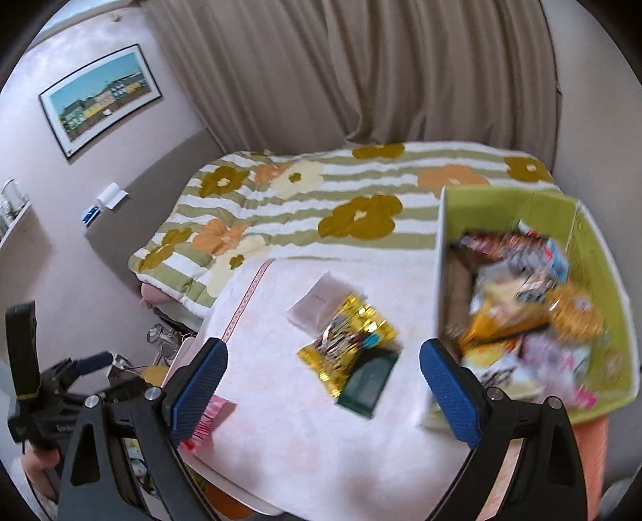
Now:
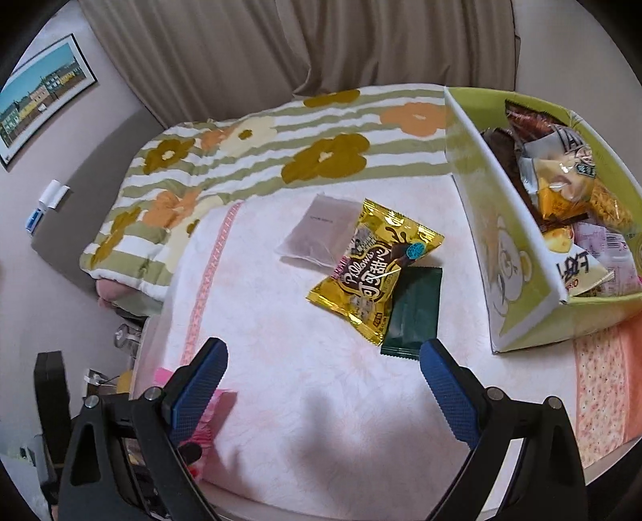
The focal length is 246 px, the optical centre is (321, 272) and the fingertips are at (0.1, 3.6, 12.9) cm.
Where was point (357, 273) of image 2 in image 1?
[326, 348]
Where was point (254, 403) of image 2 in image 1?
[242, 414]
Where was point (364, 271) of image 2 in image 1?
[331, 347]
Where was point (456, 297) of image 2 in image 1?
[403, 377]
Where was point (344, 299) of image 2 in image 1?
[319, 361]
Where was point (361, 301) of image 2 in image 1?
[328, 366]
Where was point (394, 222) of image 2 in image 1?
[364, 315]
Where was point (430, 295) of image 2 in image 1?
[383, 372]
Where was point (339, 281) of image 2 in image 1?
[316, 349]
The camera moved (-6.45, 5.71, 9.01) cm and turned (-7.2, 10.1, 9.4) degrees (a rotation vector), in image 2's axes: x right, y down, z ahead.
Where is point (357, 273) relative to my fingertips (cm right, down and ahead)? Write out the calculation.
In image 1: (326, 348)
Lens distortion: small
Corrected for the turn = (326, 348) rotated by (7.2, -10.1, -9.4) degrees = (293, 317)
Parallax in x = 293 - 357 = -64 px
Pixels from centre = 293 - 321 = -28 px
Depth = (focal length · move right - pixels from centre · move ahead) / parallax = (246 · (-6.45) - (-28) · 9.01) / (-64) = (-1586.7 - (-252.28)) / (-64) = -1334.42 / (-64) = 20.9 cm
Right of the camera = (x - centre x) · depth / focal length = (357 - 321) · 20.9 / 246 = 3.1 cm
Down from the camera = (y - centre y) · depth / focal length = (273 - 272) · 20.9 / 246 = 0.1 cm
Offset = (right, down, depth) - fingertips = (3.1, 0.1, 20.9) - (0.1, 3.6, 12.9) = (3.0, -3.5, 8.0) cm
Is that point where the fingertips would close? no
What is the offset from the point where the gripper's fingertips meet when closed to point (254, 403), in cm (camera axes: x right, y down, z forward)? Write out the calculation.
In image 1: (242, 414)
Lens distortion: too large to triangulate
Depth ≈ 21.3 cm
Right of the camera ≈ -6.7 cm
Down from the camera ≈ 13.0 cm
Offset = (right, down, depth) - fingertips = (-6.7, 13.0, 21.3) - (0.1, 3.6, 12.9) = (-6.8, 9.4, 8.4) cm
Is that point where the fingertips would close? no
